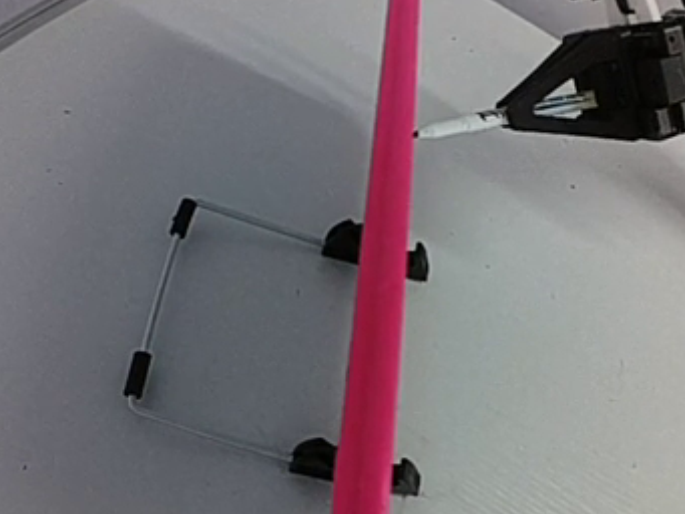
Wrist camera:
depth at pixel x=191, y=338	41 cm
range to pixel x=230, y=350	41 cm
pixel x=63, y=326 vs pixel x=513, y=143 nearer	pixel x=63, y=326
pixel x=364, y=300 z-depth	8 cm
pixel x=101, y=374 depth value	38 cm
distance from camera to pixel x=374, y=448	7 cm
